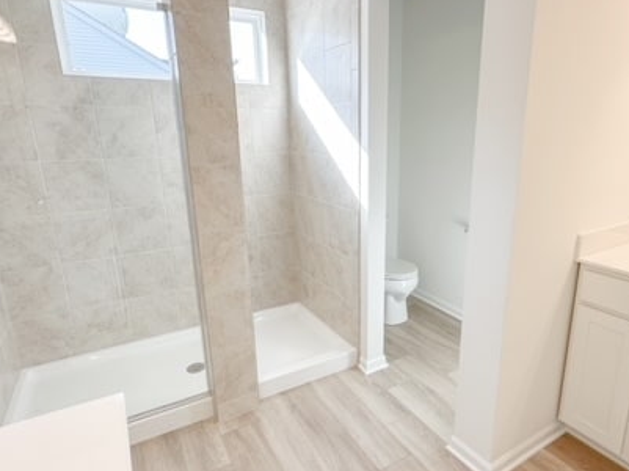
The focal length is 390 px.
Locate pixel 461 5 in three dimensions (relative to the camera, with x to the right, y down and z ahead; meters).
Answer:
(1.04, -1.60, 2.60)

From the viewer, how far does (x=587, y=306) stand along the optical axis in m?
1.59

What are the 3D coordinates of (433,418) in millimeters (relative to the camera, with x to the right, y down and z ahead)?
(641, 961, 1998)

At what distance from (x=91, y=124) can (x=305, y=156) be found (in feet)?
4.25

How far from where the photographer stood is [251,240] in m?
3.01

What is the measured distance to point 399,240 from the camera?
140 inches

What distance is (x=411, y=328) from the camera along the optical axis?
9.57ft

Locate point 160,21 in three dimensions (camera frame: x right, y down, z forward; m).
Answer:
(-0.76, -1.08, 2.04)

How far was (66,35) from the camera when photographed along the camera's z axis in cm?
233

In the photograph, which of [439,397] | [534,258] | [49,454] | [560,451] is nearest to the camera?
[49,454]

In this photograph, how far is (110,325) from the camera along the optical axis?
267cm

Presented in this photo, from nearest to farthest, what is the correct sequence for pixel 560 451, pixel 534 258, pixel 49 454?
pixel 49 454
pixel 534 258
pixel 560 451

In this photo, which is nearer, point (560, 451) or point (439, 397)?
point (560, 451)

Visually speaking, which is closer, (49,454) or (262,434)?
(49,454)

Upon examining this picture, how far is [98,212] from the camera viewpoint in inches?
99.7

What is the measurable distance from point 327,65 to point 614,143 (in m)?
1.59

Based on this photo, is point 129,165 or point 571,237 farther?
point 129,165

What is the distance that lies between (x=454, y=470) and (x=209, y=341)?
1297 mm

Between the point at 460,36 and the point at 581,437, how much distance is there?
2538 mm

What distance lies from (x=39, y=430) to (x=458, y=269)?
2.71m

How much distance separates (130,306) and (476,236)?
2.25 metres

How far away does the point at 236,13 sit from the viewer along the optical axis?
2685 millimetres

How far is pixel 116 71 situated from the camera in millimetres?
2432
